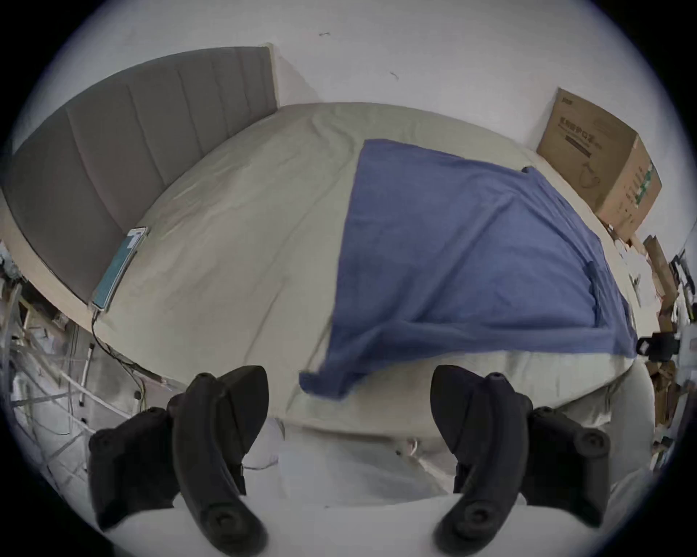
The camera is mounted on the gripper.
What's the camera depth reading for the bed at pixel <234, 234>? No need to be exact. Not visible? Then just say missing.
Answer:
0.24 m.
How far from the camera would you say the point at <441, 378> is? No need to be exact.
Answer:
0.09 m.
